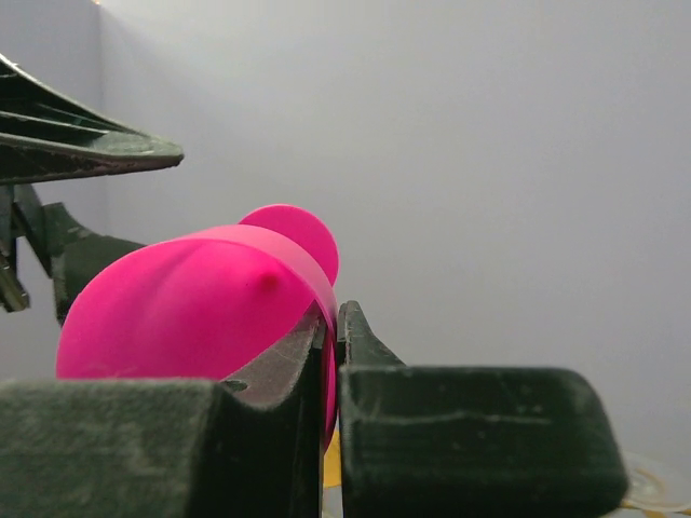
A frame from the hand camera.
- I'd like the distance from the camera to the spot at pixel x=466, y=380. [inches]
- Roughly 1.4 in.
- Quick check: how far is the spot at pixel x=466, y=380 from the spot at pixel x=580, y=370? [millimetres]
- About 637 mm, straight-line.
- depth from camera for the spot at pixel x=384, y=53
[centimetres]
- Looks like 60.8 cm.
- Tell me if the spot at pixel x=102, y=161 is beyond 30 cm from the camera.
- no
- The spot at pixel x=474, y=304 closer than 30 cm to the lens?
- no
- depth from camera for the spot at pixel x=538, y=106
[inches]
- Roughly 22.3 in from the viewpoint.
